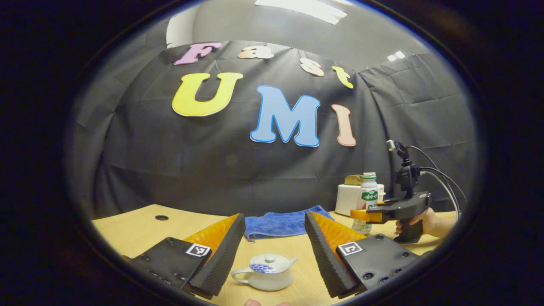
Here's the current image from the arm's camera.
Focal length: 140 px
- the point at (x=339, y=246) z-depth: 6.2 centimeters
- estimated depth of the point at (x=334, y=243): 7.2 centimeters
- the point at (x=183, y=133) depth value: 48.4 centimeters
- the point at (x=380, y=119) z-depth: 74.6 centimeters
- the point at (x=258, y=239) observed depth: 34.9 centimeters
